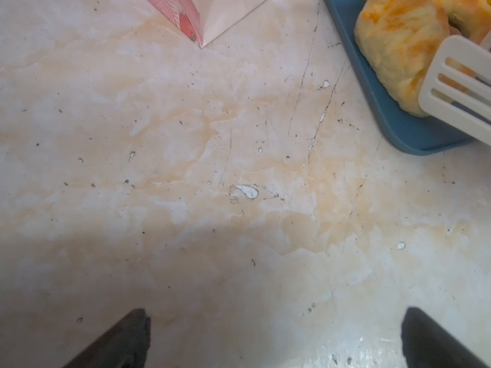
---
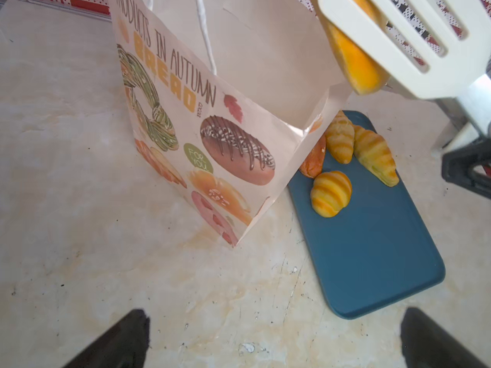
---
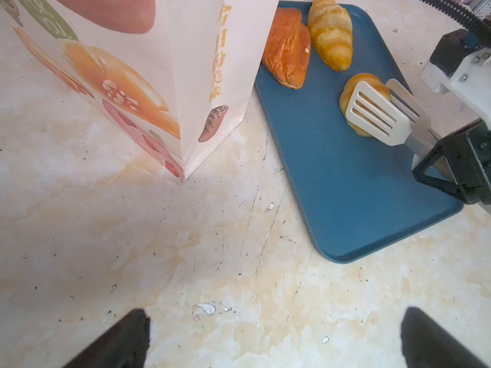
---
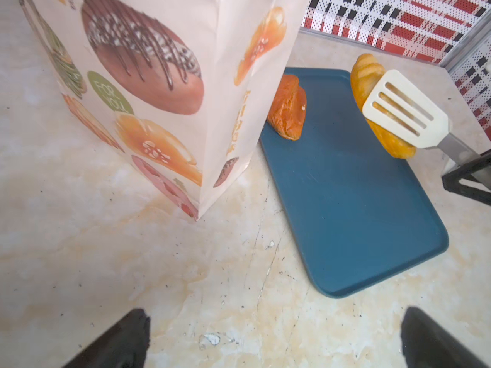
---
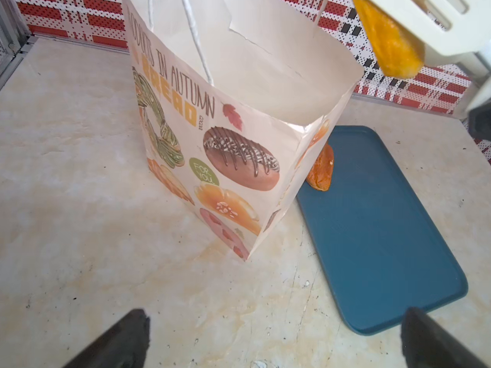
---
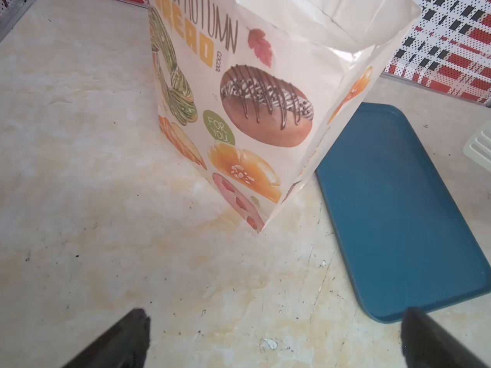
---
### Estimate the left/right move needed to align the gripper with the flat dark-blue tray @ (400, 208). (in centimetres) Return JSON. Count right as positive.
{"right_cm": 22.0}

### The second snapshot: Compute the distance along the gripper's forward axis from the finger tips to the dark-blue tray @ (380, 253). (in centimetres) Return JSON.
{"result_cm": 29.6}

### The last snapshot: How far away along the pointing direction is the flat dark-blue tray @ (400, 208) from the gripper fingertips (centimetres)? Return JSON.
{"result_cm": 31.6}

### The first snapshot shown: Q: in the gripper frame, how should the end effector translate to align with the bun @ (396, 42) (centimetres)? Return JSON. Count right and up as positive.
{"right_cm": 9.9, "up_cm": 8.3}

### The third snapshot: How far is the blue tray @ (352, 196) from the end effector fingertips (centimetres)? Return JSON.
{"result_cm": 26.6}

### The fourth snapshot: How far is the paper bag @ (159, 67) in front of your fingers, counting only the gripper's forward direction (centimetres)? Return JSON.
{"result_cm": 9.4}

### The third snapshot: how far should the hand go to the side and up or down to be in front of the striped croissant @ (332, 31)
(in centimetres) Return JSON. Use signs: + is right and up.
{"right_cm": 8.9, "up_cm": 9.2}

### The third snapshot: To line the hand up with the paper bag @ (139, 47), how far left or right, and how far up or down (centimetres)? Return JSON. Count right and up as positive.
{"right_cm": -6.5, "up_cm": 8.3}

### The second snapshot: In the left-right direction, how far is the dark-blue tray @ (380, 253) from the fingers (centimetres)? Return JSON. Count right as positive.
{"right_cm": 19.2}

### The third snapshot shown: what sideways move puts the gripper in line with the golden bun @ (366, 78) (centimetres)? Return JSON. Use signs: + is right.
{"right_cm": 12.8}

